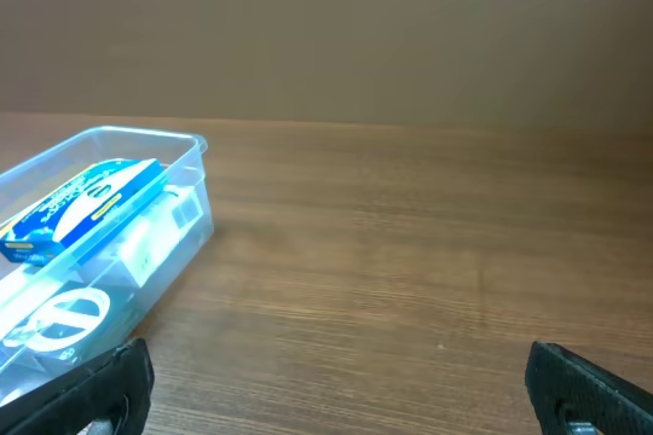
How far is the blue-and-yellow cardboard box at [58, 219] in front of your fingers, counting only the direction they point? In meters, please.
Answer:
0.191 meters
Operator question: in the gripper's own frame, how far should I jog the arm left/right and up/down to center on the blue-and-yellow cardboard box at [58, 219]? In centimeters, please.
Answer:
left 21.9 centimeters and down 5.2 centimeters
